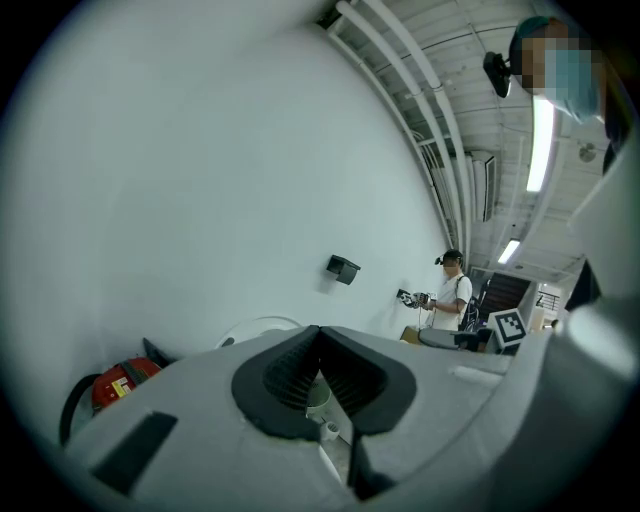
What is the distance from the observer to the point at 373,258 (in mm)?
1186

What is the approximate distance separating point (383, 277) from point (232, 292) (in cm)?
121.8

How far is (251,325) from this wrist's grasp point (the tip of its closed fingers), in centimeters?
35.5

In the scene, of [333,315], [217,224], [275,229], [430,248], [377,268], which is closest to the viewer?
[217,224]

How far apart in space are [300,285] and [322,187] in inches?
22.08

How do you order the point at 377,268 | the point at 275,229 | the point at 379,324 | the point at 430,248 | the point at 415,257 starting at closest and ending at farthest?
the point at 275,229 → the point at 377,268 → the point at 379,324 → the point at 415,257 → the point at 430,248

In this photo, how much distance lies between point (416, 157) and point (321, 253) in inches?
67.73

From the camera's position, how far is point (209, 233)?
0.528m

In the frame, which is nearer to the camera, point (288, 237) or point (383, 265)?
point (288, 237)

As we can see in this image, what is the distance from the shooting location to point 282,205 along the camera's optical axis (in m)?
0.689

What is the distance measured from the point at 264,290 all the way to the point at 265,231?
289 millimetres

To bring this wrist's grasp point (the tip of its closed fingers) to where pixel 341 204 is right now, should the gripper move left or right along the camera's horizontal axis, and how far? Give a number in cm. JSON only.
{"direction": "right", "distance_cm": 12.0}

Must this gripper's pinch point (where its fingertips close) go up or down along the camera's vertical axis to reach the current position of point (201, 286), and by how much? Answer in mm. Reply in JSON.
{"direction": "down", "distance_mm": 86}

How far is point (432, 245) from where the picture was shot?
2.143 meters

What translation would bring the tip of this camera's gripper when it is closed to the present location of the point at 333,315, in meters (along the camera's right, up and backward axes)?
(0.084, -0.387, -0.917)

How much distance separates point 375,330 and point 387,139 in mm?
1876

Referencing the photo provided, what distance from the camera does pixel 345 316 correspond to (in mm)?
1110

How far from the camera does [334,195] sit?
854mm

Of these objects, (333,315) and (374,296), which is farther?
(374,296)

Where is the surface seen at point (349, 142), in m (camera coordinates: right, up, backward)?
(0.189, 0.729, -0.848)

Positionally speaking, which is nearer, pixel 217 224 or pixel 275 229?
pixel 217 224

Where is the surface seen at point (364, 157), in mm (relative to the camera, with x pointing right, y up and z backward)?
(312, 686, -946)

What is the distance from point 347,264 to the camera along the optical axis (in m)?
0.859

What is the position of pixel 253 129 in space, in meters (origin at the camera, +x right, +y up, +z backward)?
(-0.302, 0.560, -0.532)

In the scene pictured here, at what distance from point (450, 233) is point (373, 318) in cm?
275.5

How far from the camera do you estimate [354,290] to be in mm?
1114

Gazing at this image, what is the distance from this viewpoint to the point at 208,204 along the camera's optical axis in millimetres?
505
